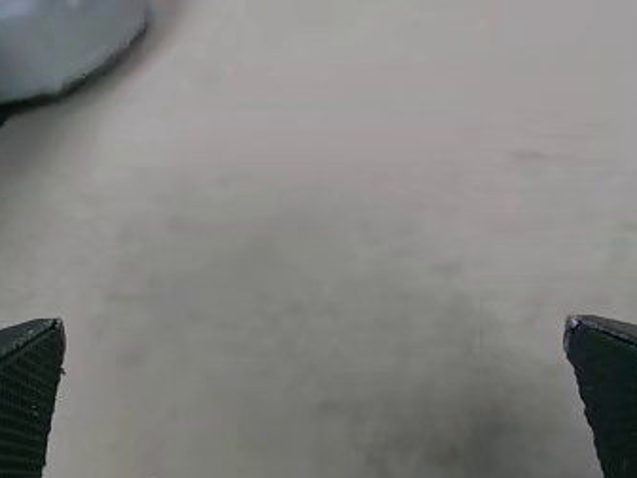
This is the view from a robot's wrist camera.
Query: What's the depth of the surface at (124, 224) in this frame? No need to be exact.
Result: 0.24 m
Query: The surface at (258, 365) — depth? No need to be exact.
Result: 0.19 m
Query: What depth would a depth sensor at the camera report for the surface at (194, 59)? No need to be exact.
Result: 0.29 m
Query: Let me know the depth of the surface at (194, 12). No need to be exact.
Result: 0.31 m
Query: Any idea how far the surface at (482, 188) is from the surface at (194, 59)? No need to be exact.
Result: 0.13 m
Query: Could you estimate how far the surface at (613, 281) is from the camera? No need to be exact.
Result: 0.17 m
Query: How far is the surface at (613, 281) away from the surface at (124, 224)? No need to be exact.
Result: 0.14 m
